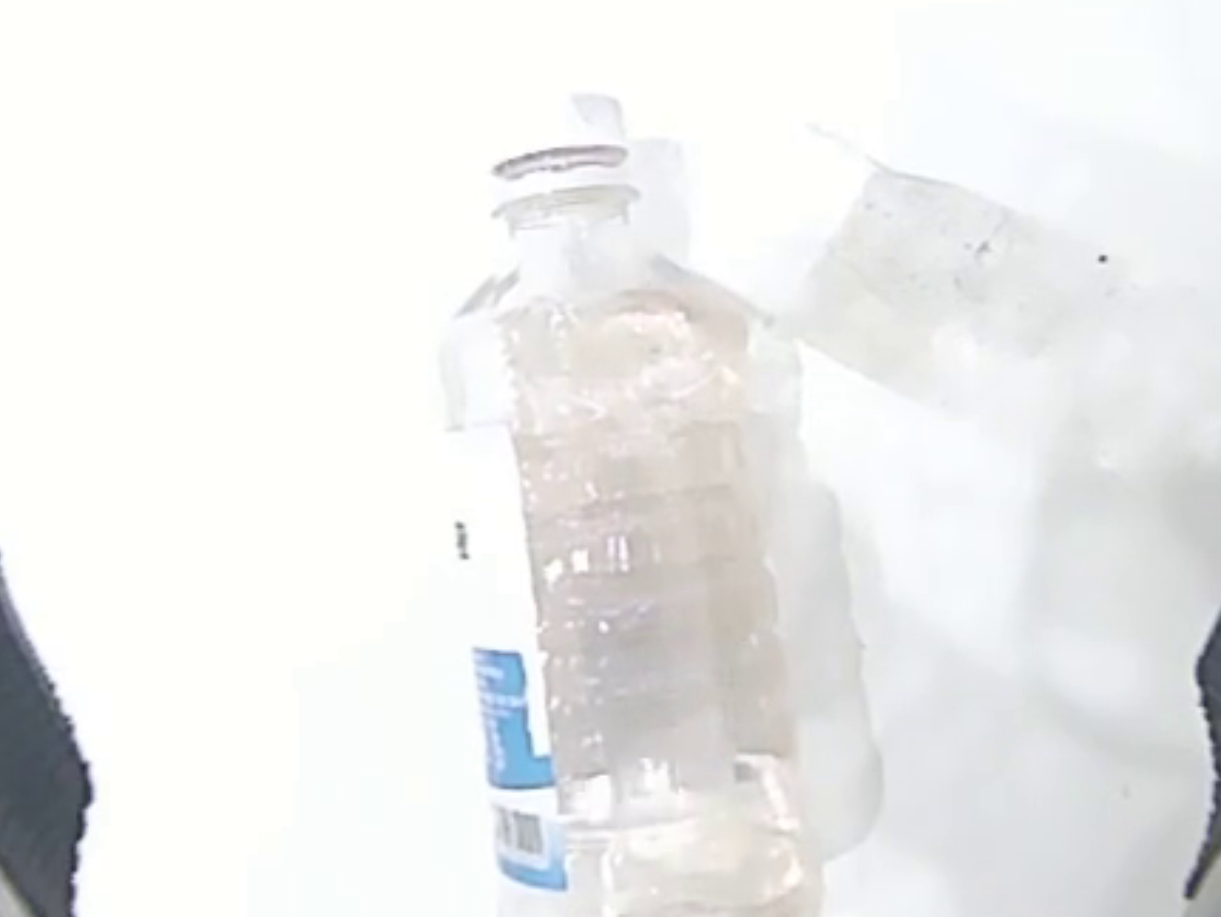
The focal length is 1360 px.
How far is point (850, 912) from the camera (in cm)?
30.8
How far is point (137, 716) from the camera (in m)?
0.35
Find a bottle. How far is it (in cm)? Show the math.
Pixel: (623, 407)
Edge pixels: (460, 565), (769, 545)
Size in the image = sqrt((769 - 460)**2 + (565 - 545)**2) = 310 px
True size ~ 6.4 cm
Depth = focal length * true size / size in the image = 1360 * 6.4 / 310 = 28.1 cm
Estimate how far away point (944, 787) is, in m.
0.30
